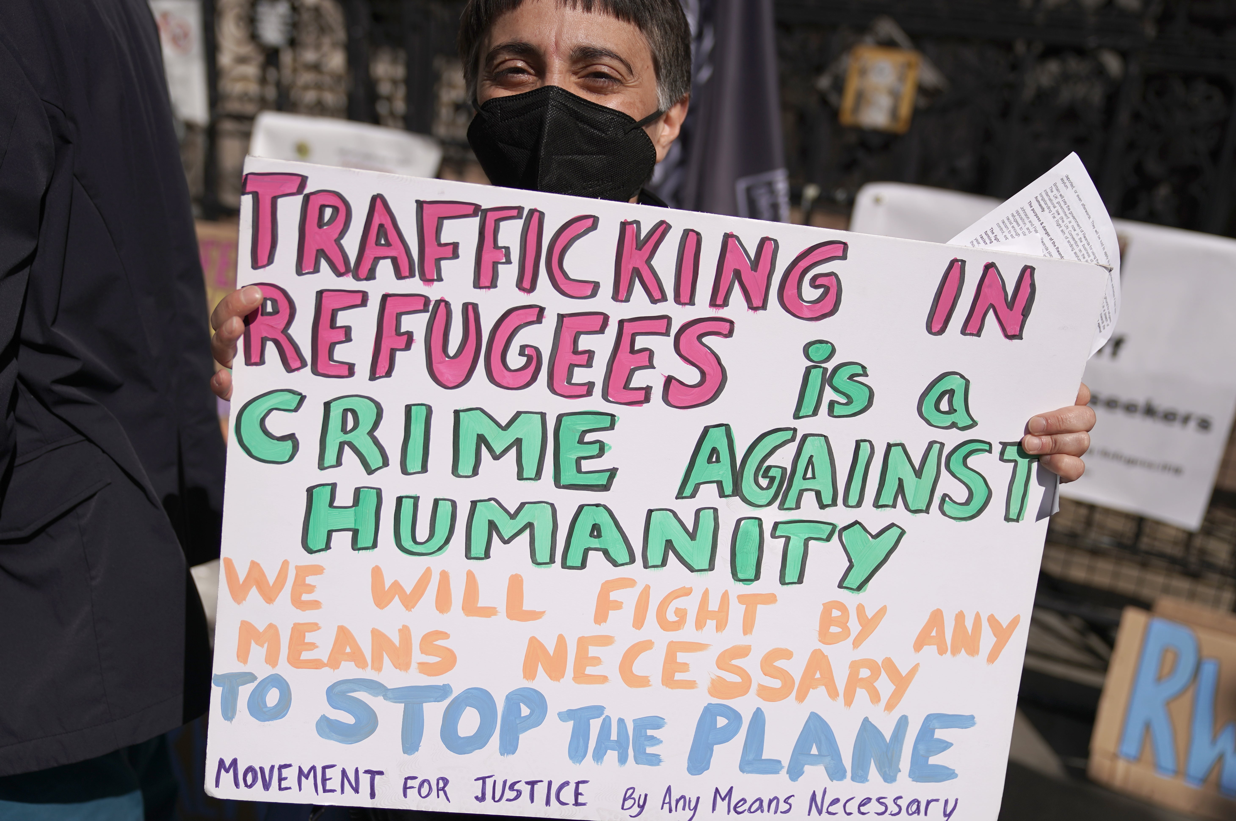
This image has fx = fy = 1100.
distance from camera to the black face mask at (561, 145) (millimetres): 741
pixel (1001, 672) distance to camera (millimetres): 707
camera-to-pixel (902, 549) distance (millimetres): 693
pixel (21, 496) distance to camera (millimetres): 656
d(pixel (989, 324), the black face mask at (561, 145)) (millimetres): 301
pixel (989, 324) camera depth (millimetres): 676
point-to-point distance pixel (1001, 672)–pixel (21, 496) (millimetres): 615
